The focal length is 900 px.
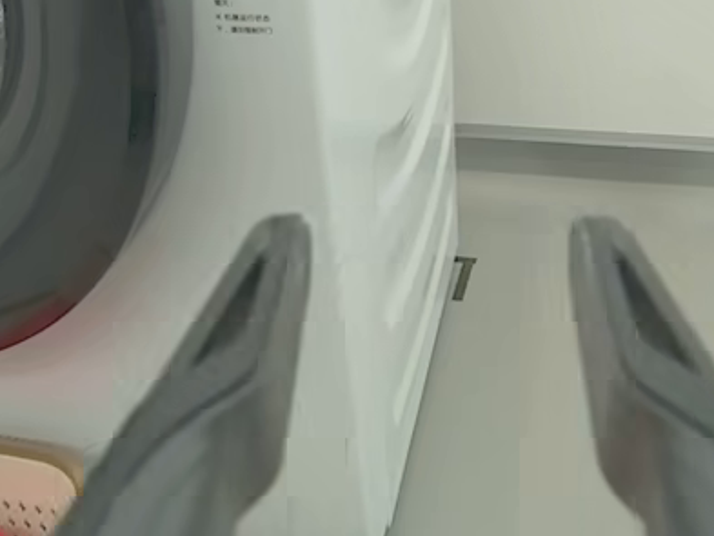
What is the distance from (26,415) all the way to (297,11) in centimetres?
33.1

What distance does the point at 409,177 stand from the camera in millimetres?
622

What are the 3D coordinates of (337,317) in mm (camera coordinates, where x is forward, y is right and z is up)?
(478, -11, -24)

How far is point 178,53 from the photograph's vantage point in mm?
389

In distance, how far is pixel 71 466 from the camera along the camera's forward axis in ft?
1.80

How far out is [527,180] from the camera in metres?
1.07

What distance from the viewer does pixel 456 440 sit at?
2.392 ft

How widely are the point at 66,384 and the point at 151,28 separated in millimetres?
269

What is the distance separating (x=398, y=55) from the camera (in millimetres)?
556

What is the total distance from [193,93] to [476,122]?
2.198 feet

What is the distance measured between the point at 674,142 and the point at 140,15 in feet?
2.56

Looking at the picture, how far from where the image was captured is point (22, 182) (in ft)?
1.43

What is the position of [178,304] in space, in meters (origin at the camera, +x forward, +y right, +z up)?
(0.498, -0.098, -0.018)

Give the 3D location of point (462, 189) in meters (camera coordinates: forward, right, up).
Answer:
(1.056, 0.122, 0.094)

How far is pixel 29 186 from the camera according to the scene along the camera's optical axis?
17.02 inches

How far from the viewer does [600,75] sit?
967 millimetres
